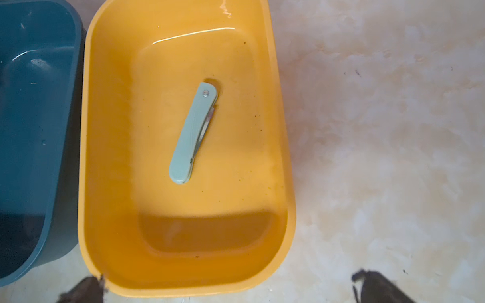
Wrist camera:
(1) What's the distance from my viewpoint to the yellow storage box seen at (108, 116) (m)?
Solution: 0.248 meters.
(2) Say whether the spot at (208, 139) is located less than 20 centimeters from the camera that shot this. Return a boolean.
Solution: False
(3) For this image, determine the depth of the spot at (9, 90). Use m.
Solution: 0.305 meters.
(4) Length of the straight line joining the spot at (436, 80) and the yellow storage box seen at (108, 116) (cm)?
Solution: 31.2 centimeters.
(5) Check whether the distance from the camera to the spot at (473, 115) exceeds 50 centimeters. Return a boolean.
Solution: False
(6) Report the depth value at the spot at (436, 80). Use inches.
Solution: 10.4 inches.
